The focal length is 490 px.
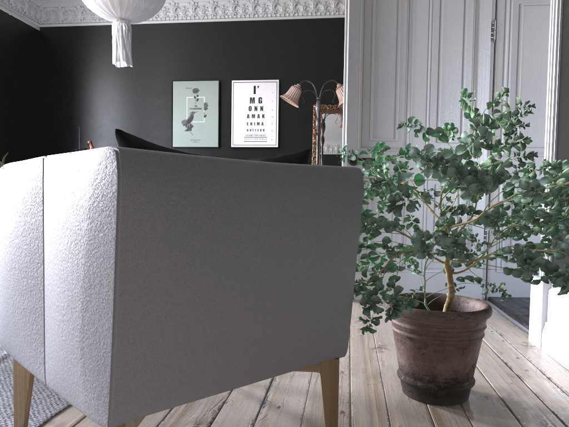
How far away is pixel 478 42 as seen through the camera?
3.49m

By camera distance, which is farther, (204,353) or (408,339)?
(408,339)

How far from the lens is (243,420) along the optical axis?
1580mm

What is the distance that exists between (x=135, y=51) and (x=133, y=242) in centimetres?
797

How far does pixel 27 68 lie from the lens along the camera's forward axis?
796 centimetres

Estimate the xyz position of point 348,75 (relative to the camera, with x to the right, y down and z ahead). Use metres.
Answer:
(0.44, -1.02, 3.38)

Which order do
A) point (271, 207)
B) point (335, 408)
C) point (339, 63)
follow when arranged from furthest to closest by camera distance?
1. point (339, 63)
2. point (335, 408)
3. point (271, 207)

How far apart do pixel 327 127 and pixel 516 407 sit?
6.32 metres

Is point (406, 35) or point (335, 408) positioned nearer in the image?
point (335, 408)

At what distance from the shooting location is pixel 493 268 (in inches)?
142

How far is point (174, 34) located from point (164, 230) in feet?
25.6

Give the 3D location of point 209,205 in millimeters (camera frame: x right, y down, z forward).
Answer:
(-155, -36, 1015)

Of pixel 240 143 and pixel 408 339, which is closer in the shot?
pixel 408 339

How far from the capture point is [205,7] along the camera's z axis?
25.6 feet

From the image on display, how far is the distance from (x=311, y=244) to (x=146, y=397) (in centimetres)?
51

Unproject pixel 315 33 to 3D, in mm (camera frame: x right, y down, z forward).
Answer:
(489, -2960, 7668)

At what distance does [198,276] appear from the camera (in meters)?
1.01

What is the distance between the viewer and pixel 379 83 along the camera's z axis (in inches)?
135

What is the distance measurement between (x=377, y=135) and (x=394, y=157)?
5.56 feet

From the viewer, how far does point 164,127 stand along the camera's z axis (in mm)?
8055

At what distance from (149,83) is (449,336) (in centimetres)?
746

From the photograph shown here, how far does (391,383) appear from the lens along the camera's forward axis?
6.28 feet

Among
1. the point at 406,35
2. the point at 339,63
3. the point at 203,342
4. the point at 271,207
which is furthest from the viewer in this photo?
the point at 339,63
